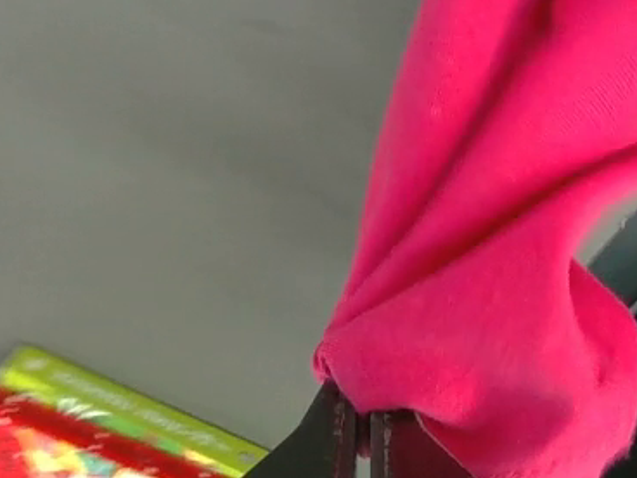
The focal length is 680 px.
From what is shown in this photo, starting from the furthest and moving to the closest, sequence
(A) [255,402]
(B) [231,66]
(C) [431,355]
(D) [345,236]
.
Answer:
(A) [255,402] > (D) [345,236] > (B) [231,66] > (C) [431,355]

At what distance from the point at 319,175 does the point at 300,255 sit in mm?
43

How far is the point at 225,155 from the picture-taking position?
0.994 feet

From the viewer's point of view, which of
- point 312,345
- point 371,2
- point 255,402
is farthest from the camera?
point 255,402

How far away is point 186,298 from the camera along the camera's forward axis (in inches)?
13.75

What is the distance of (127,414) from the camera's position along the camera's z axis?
378mm

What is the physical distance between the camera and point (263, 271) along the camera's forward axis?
1.081 feet

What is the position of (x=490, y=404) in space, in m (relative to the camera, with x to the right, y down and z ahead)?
(0.033, 0.032, 0.126)

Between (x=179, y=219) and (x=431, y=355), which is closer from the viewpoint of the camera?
(x=431, y=355)

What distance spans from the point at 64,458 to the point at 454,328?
1.009ft

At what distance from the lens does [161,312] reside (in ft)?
1.172

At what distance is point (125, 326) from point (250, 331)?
0.232ft

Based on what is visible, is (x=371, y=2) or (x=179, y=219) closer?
(x=371, y=2)

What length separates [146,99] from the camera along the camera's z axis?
0.298 meters

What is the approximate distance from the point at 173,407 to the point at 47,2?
22.0 cm

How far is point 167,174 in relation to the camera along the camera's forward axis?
314 millimetres

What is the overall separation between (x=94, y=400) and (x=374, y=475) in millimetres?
325

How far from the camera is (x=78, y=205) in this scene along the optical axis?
334 mm

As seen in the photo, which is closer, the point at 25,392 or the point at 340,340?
the point at 340,340

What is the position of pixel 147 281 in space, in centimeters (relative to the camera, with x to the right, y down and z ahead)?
(-8.6, 2.2, 34.9)

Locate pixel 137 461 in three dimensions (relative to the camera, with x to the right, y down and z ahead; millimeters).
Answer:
(-99, 122, 365)

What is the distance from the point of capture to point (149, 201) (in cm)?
32.4

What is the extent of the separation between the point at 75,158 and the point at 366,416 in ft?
0.818
